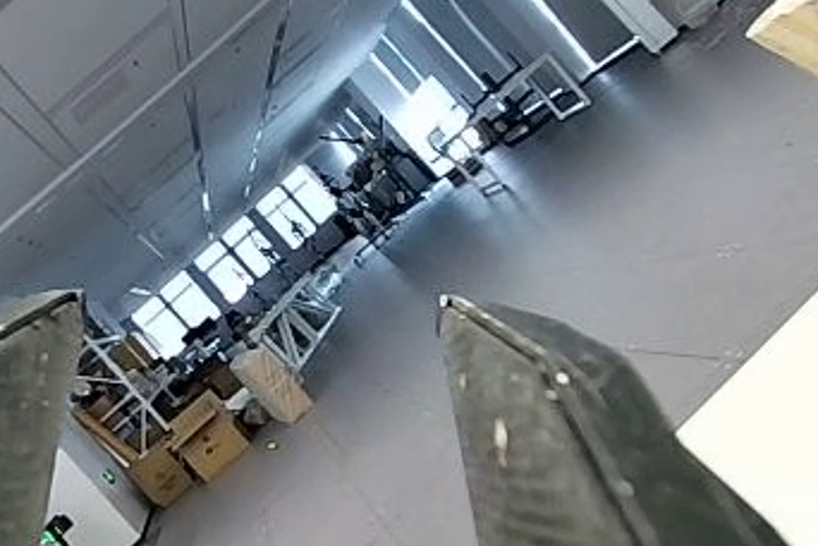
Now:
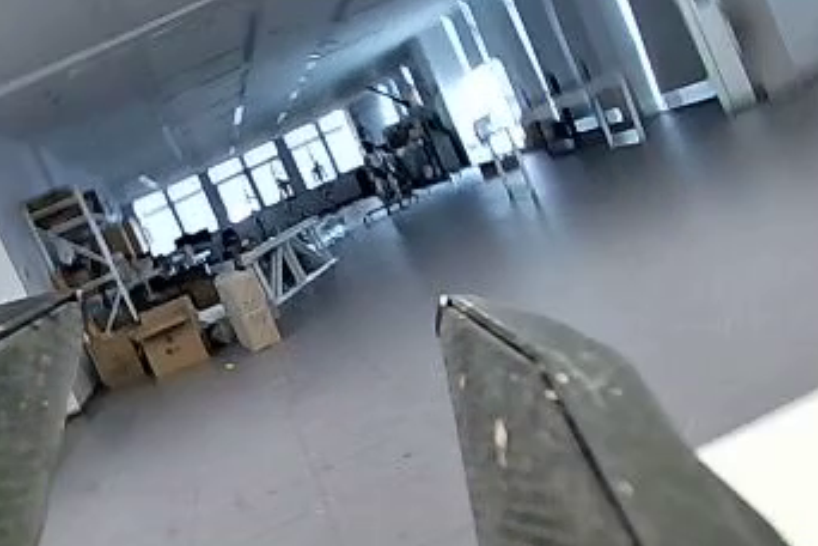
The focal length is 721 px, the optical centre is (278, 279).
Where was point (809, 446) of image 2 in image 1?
[811, 357]
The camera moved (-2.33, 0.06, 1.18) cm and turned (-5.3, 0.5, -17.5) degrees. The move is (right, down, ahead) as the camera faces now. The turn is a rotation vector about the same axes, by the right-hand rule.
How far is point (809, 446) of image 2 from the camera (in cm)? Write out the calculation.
Same point in image 1: (811, 357)
Lens distortion: small
Without the rotation = (811, 357) rotated by (5.3, -0.5, 17.5) degrees = (756, 443)
Disparity in x = 756 - 809 = -53 px
Pixels from centre = 756 - 278 = 478 px
Depth = (focal length · move right - pixels from centre · move ahead) / disparity = (721 · (-2.33) - 478 · 1.18) / (-53) = (-1679.93 - 564.04) / (-53) = -2243.97 / (-53) = 42.3 cm
